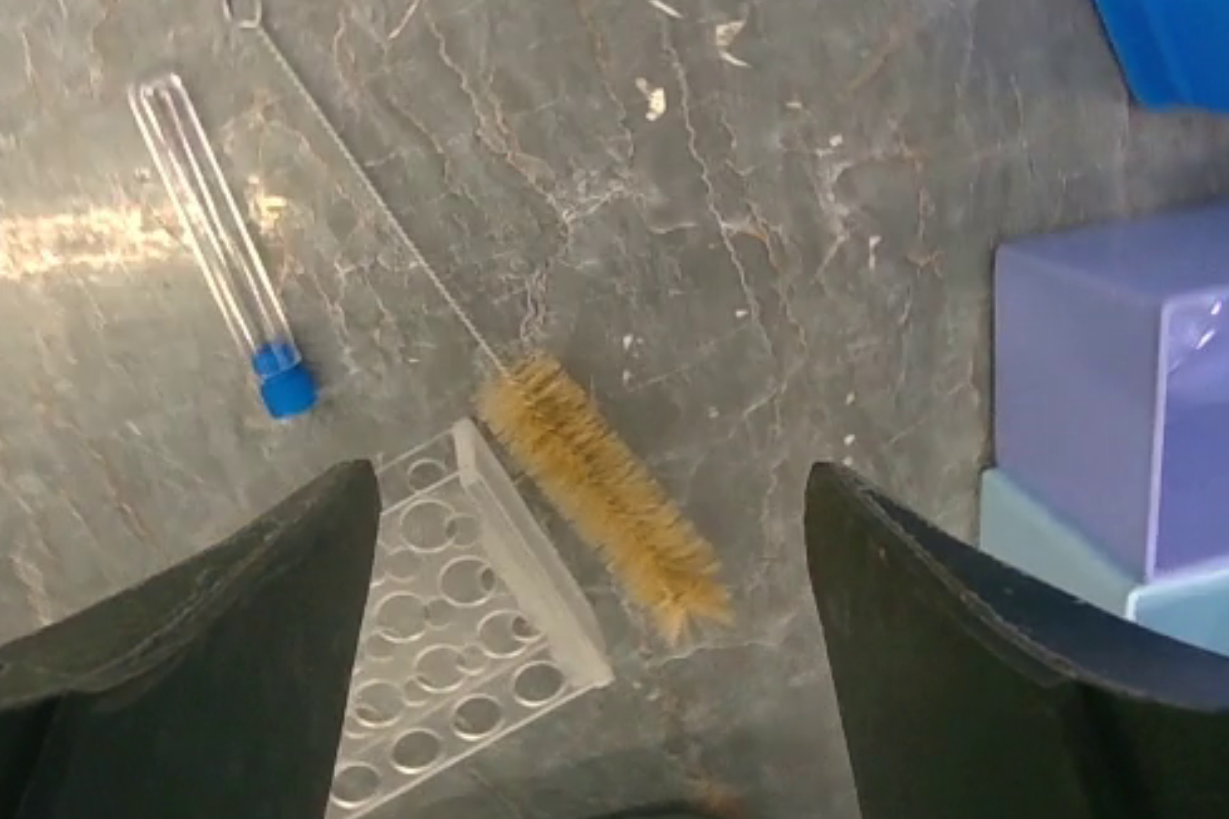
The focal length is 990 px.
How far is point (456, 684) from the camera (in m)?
0.26
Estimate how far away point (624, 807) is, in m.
0.33
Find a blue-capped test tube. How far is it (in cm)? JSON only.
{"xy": [162, 104], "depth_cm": 23.0}
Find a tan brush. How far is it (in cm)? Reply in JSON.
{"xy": [541, 415], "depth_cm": 25.4}
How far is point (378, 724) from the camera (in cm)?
26.0
